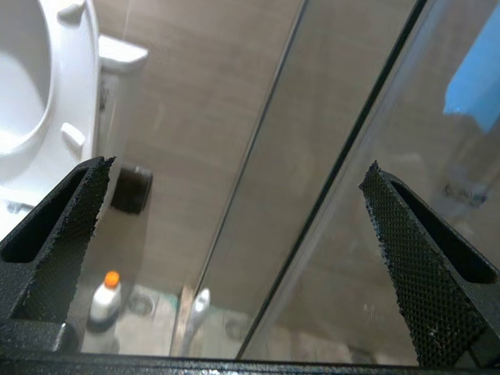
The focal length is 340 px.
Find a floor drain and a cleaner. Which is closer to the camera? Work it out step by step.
Floor drain: pixel (139, 303), depth ~ 104.6 cm
Cleaner: pixel (104, 309), depth ~ 74.4 cm
Compare the depths: 74.4 < 104.6
Closer: cleaner
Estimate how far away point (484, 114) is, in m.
0.760
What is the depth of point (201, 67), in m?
0.810
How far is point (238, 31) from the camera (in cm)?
77.1
